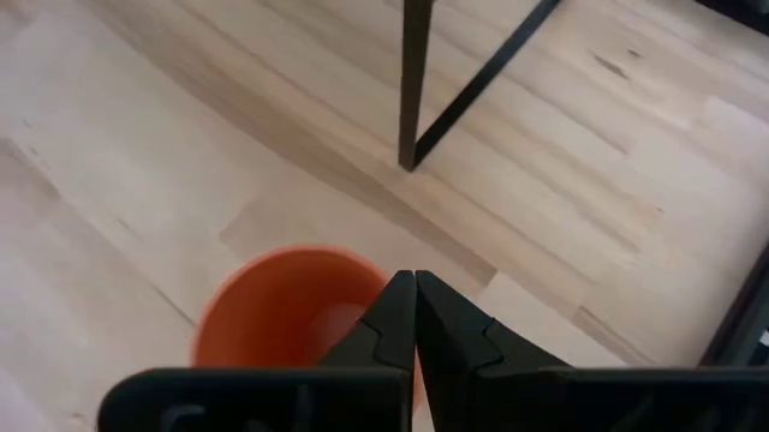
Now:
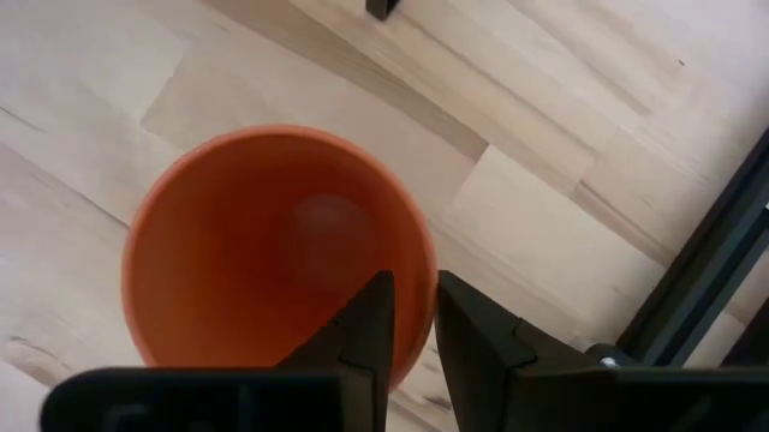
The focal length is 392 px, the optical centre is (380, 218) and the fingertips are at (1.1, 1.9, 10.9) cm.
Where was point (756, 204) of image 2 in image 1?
[752, 335]
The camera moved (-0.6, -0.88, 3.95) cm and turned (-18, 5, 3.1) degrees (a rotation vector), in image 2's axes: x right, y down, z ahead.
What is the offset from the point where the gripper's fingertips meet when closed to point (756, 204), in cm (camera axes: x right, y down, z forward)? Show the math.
Match in image 1: (752, 335)
Lens distortion: small
With the camera's turn undone = (752, 335) rotated by (18, -5, -3.1) degrees = (683, 188)
Shift in x = 683 - 756 = -73 px
Pixels from centre = 683 - 380 = 303 px
Depth = (focal length · move right - pixels from centre · move ahead) / shift = (392 · (-0.6) - 303 · 3.95) / (-73) = (-235.2 - 1196.85) / (-73) = -1432.05 / (-73) = 19.6 cm
Right of the camera ≈ 19.0 cm
Down from the camera ≈ -0.7 cm
From the fingertips = (right, down, depth) - fingertips = (19.0, -0.7, 19.6) - (1.1, 1.9, 10.9) = (17.9, -2.6, 8.7) cm
Between the fingers? no
